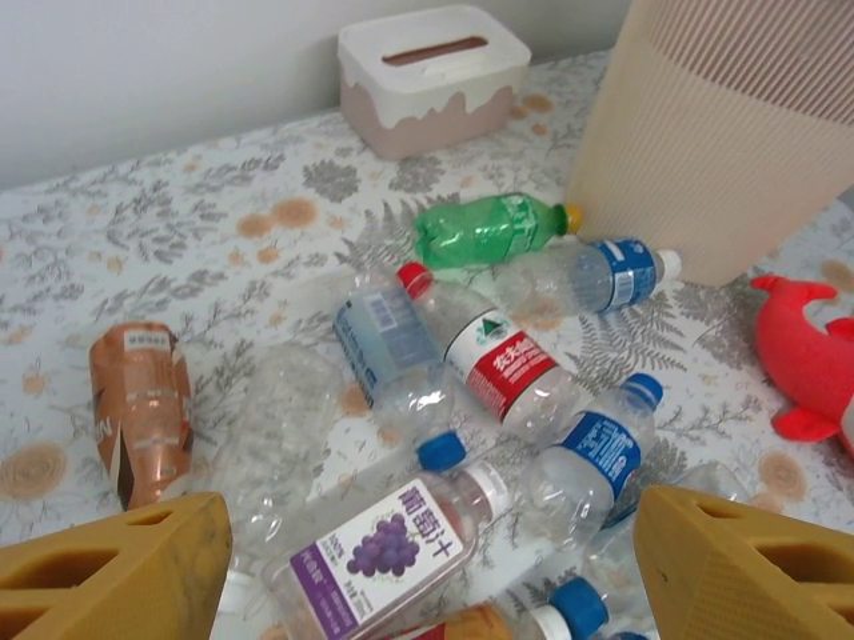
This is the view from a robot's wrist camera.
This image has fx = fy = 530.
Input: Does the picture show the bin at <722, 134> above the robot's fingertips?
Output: yes
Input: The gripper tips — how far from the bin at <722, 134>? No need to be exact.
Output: 16 inches
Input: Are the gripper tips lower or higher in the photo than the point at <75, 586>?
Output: higher
